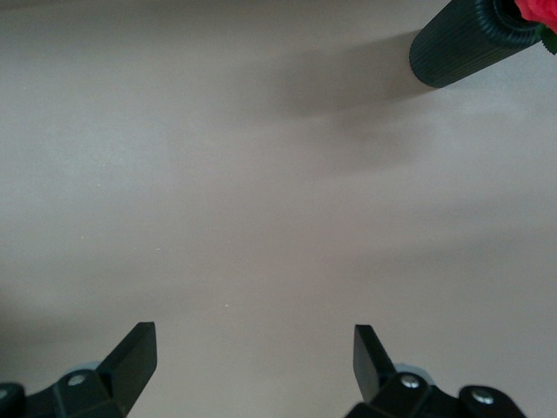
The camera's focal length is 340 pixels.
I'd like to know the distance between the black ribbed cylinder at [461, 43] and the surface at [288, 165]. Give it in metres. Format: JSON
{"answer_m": 0.28}
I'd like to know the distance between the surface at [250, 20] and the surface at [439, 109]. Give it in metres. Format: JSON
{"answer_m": 0.33}
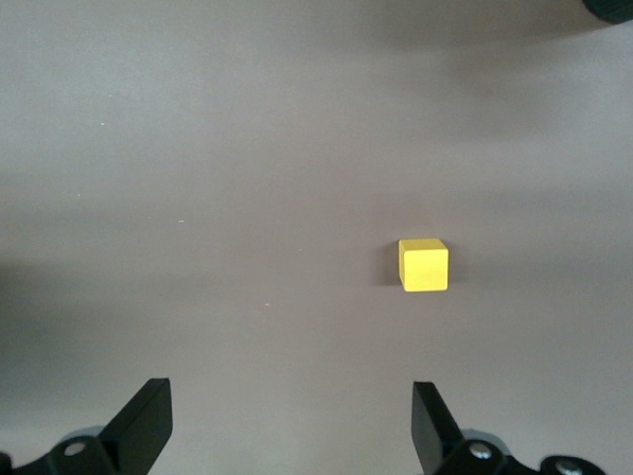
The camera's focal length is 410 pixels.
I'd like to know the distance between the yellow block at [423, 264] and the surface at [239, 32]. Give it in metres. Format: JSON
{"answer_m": 0.33}
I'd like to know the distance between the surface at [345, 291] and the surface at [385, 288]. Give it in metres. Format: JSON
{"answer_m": 0.05}
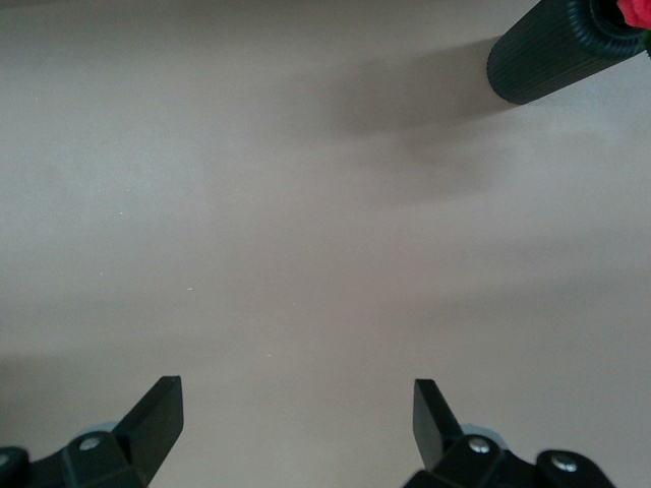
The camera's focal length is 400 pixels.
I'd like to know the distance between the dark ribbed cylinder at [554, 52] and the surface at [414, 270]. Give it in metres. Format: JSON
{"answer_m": 0.31}
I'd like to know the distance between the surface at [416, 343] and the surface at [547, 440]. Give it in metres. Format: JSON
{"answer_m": 0.26}
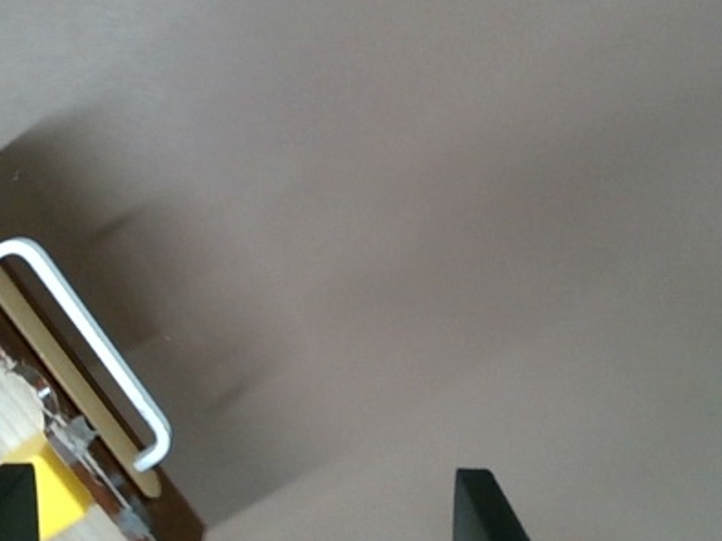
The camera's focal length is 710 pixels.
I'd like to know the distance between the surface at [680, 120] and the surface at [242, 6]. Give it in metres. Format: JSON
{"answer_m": 0.34}
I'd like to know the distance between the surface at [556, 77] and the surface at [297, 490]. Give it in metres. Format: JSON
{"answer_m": 0.39}
